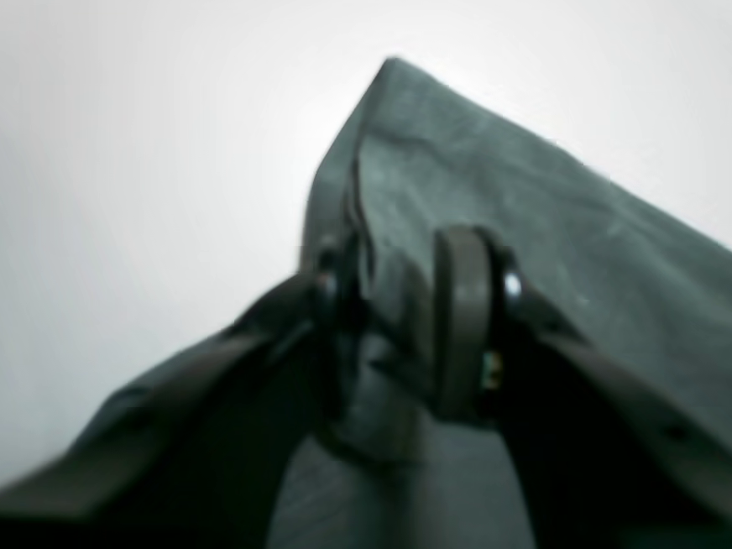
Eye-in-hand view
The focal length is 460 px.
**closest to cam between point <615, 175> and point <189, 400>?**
point <189, 400>

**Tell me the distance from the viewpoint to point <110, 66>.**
16.2 cm

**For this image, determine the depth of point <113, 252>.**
15.4 cm

